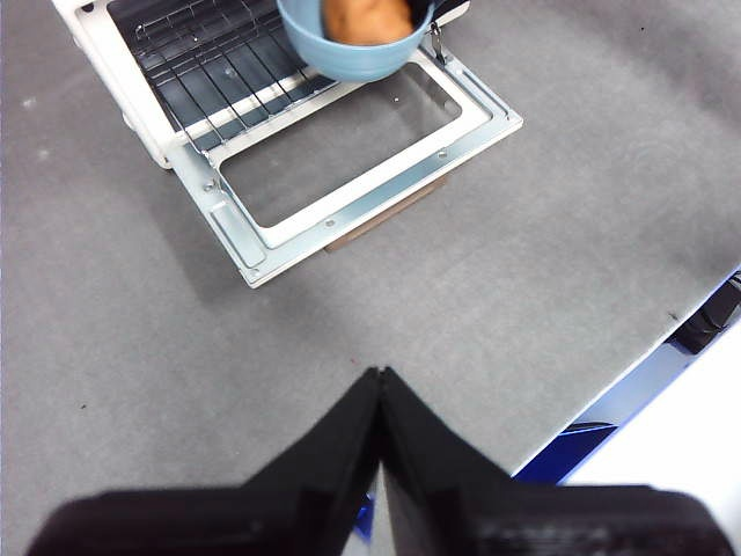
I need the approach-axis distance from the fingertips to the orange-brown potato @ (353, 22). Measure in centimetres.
38.8 centimetres
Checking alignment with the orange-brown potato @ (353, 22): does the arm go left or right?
left
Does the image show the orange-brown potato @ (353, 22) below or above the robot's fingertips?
above
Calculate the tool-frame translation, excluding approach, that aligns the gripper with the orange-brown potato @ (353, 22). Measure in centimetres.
2.3 centimetres to the left, 11.8 centimetres up
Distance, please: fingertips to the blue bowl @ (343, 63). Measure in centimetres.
36.9 centimetres
